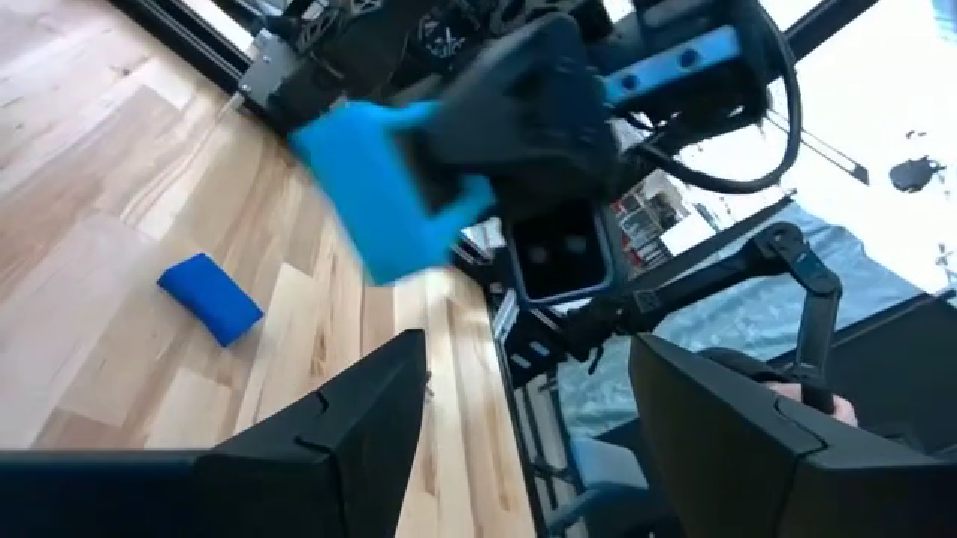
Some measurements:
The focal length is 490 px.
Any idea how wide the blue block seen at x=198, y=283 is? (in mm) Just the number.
32

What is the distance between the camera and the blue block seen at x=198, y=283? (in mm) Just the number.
320

